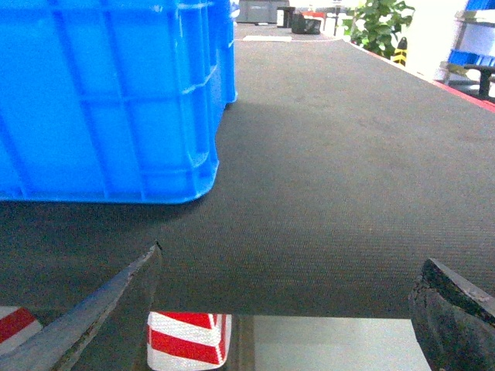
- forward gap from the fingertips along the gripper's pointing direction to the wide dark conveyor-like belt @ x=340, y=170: 20.3 centimetres
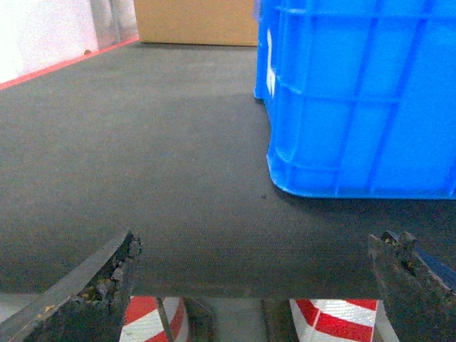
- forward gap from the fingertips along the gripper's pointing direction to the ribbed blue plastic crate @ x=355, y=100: 11.6 centimetres
